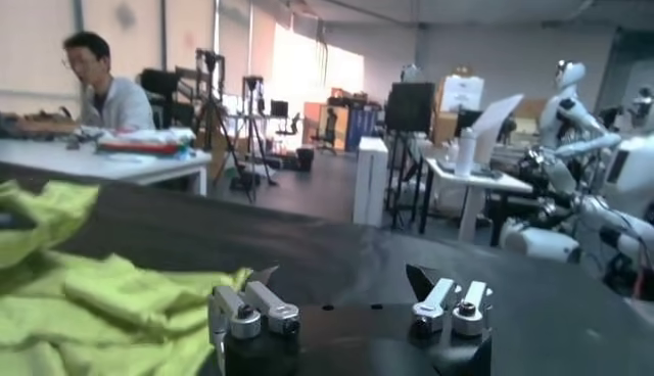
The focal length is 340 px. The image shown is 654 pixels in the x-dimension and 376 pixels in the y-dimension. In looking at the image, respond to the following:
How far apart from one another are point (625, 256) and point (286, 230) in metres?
1.899

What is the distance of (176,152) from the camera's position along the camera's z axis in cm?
126.0

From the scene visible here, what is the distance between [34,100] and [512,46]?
7615 millimetres

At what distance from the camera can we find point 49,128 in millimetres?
1475

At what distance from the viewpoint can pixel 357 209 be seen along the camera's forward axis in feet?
4.517

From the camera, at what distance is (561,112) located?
2465 mm

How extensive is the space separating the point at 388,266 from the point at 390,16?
6.888 meters

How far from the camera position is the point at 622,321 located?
0.444m

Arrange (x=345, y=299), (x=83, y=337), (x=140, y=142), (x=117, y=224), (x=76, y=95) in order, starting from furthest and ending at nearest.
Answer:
(x=76, y=95)
(x=140, y=142)
(x=117, y=224)
(x=345, y=299)
(x=83, y=337)

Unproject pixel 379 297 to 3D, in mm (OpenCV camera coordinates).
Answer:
(66, 139, 447)

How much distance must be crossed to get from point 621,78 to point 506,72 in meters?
2.415

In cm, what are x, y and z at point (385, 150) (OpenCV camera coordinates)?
(22.1, -16.8, 133.3)

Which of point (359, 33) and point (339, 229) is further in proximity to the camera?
point (359, 33)

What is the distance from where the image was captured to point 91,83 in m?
1.729

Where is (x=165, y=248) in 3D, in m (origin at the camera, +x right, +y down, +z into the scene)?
(-0.258, 0.087, 0.525)

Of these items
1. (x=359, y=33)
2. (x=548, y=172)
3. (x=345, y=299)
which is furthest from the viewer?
(x=359, y=33)

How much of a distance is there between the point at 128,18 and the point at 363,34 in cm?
409.2

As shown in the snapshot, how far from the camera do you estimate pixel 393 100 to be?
2.351 m

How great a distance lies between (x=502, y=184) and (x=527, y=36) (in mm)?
6895

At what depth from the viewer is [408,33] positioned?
6.482 m

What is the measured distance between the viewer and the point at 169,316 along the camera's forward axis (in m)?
0.364

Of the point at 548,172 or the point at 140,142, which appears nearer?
the point at 140,142

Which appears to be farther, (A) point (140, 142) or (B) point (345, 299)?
(A) point (140, 142)
